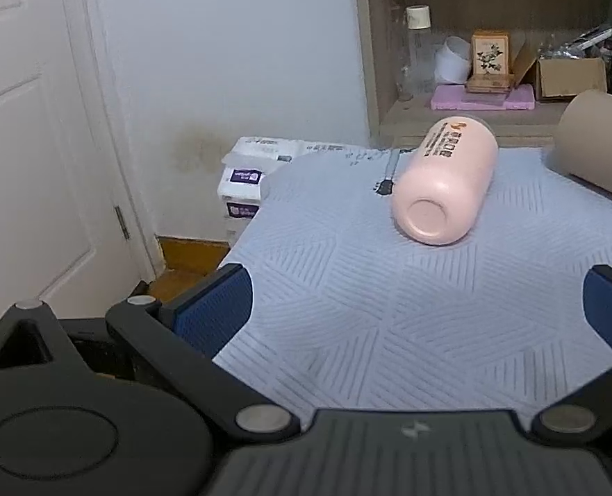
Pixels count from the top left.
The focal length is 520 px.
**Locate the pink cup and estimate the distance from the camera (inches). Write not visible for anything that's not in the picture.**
(x=444, y=182), 13.0 in

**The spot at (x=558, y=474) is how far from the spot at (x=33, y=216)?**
54.5 in.

